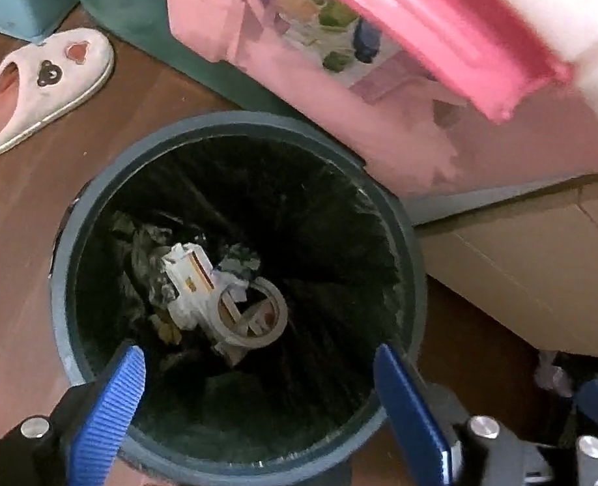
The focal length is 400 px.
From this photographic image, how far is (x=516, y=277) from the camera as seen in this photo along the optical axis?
0.438 metres

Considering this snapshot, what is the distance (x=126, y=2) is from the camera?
409 millimetres

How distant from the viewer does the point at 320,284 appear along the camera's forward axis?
419mm

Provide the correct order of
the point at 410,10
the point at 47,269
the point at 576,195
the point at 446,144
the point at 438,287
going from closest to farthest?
the point at 410,10 → the point at 446,144 → the point at 576,195 → the point at 47,269 → the point at 438,287

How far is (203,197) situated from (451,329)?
490mm

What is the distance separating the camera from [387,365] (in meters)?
0.109

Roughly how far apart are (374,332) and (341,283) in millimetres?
70

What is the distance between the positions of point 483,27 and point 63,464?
6.36 inches

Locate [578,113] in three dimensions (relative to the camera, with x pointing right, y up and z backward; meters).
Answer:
(0.104, 0.047, -0.116)

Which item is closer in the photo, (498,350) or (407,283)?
(407,283)

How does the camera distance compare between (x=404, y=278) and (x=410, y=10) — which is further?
(x=404, y=278)

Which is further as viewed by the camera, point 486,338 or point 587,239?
point 486,338

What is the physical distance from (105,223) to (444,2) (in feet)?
0.822

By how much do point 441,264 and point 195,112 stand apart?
1.376ft

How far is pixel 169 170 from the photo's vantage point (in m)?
0.291

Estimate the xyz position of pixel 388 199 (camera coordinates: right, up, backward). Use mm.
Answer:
(68, 33, -298)

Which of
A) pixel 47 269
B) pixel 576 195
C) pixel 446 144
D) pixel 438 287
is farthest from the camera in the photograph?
pixel 438 287

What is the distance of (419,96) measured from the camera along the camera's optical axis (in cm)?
17.7

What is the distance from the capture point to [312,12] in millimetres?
162

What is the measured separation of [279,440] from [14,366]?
0.415m

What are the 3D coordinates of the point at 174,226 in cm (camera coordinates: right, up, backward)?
(-13.0, 1.8, -41.0)

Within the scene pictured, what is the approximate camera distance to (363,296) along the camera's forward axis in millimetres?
350

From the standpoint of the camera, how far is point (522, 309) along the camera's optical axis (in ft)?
1.718
